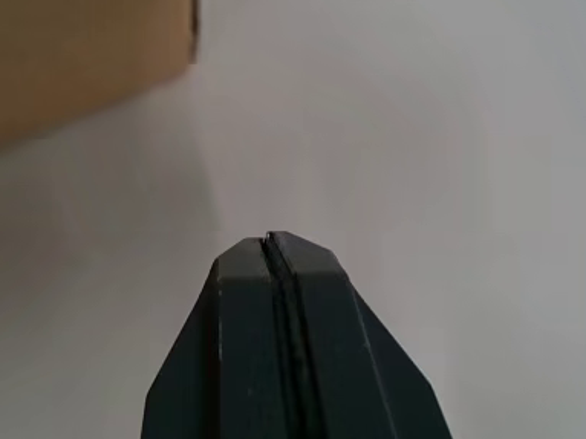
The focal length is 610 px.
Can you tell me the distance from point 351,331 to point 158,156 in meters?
0.090

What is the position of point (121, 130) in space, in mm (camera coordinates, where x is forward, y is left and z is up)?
(146, 43, 22)

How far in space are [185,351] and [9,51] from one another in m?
0.081

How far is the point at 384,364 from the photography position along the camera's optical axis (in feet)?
0.219

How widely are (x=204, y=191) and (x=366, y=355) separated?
84 mm

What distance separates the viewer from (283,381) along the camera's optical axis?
0.209ft

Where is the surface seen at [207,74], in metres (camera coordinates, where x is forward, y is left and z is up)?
(0.155, 0.023, 0.038)

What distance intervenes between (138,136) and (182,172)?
0.049ft

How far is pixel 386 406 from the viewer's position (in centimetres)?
6.2

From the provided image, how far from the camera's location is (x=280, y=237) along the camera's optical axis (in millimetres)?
90

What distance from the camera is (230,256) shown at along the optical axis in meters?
0.083

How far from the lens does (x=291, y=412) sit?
0.202 ft

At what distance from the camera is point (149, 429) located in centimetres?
6.0

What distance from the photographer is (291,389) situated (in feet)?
0.208

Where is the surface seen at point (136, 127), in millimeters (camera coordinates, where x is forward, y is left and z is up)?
(147, 39, 23)

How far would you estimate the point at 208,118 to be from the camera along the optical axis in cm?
15.0
